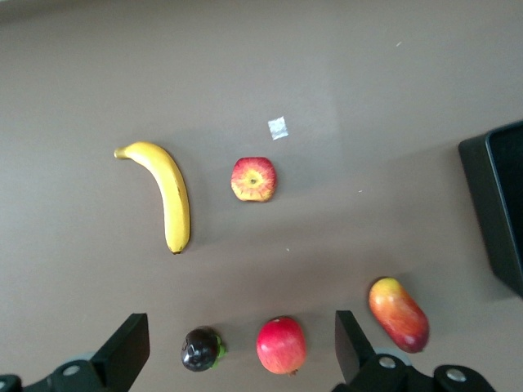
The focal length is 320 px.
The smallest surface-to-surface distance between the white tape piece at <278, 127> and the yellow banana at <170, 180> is 0.150 m.
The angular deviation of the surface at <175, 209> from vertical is 76°.
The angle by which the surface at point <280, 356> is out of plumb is 84°.
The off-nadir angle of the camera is 7°.
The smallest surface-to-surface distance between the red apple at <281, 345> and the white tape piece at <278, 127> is 0.277 m.
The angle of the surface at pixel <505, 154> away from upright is 88°.
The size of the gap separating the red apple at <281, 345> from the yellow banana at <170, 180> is 0.172 m.
